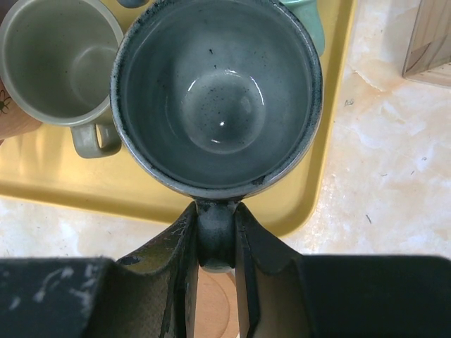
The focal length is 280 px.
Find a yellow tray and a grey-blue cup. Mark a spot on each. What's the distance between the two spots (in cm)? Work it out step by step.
Yellow tray: at (43, 170), depth ≈ 19.5 cm
Grey-blue cup: at (216, 93), depth ≈ 13.6 cm
Difference in the image plane ≈ 13.1 cm
Depth difference = 19.5 − 13.6 = 5.9 cm
Distance = √(difference in the image plane² + depth difference²) = √(13.1² + 5.9²) = 14.4 cm
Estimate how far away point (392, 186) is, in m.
0.191
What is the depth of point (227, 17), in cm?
11.4
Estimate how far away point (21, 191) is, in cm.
19.5
